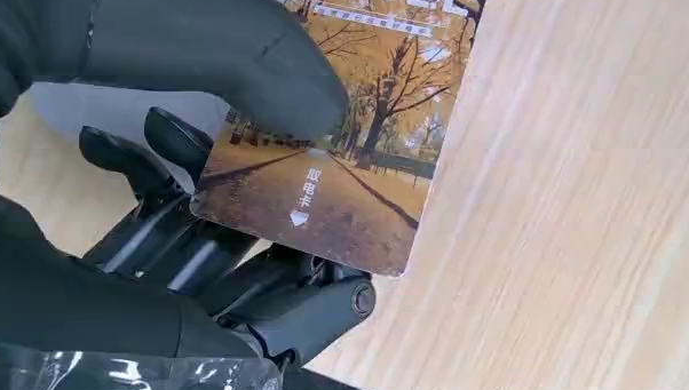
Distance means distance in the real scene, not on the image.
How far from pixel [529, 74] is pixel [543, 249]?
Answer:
Measured point to point, pixel [543, 249] and pixel [529, 74] are 3.3 inches apart.
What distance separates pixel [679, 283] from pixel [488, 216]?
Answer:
The distance from pixel [679, 283] to pixel [488, 216] is 4.7 inches.
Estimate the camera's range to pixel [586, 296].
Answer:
The camera depth at pixel [586, 296] is 9.9 inches.
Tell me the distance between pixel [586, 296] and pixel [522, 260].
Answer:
The distance from pixel [586, 296] to pixel [522, 260] is 1.7 inches.
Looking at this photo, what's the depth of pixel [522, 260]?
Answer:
Looking through the camera, pixel [522, 260] is about 9.5 inches away.
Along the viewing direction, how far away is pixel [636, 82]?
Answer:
Pixel [636, 82] is at a depth of 10.0 inches.
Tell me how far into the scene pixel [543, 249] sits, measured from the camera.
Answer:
The range from the camera to pixel [543, 249] is 9.6 inches.
